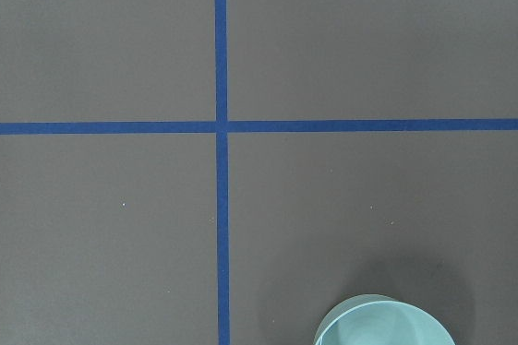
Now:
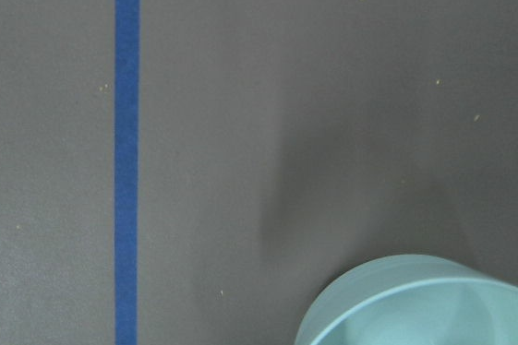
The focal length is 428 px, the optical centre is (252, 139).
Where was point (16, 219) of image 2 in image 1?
[167, 287]
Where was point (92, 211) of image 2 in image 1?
[206, 281]
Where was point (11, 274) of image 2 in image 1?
[164, 317]
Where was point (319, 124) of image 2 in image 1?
[317, 230]
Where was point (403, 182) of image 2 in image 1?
[360, 257]
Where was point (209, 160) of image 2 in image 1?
[263, 251]
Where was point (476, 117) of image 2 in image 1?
[392, 223]
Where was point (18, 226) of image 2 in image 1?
[168, 291]
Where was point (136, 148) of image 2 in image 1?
[227, 248]
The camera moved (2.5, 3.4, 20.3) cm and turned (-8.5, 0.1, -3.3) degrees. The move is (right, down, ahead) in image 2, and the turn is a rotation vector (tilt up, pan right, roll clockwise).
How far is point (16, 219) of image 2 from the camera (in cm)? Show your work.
Match in image 1: (167, 287)
Lens distortion: small
Without the rotation = (167, 287) rotated by (8.5, -0.1, 3.3) degrees = (163, 214)
Parallax in x = 163 − 16 = 147 px
Pixels from centre = 163 − 252 = -89 px
Depth = (focal length × move right − pixels from centre × move ahead) / parallax = (428 × 2.5 − (-89) × 20.3) / 147 = (1070 − (-1806.7)) / 147 = 2876.7 / 147 = 19.6 cm
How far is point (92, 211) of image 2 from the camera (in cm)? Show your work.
Match in image 1: (206, 281)
Lens distortion: small
Without the rotation = (206, 281) rotated by (8.5, -0.1, 3.3) degrees = (201, 211)
Parallax in x = 201 − 92 = 109 px
Pixels from centre = 201 − 252 = -51 px
Depth = (focal length × move right − pixels from centre × move ahead) / parallax = (428 × 2.5 − (-51) × 20.3) / 109 = (1070 − (-1035.3)) / 109 = 2105.3 / 109 = 19.3 cm
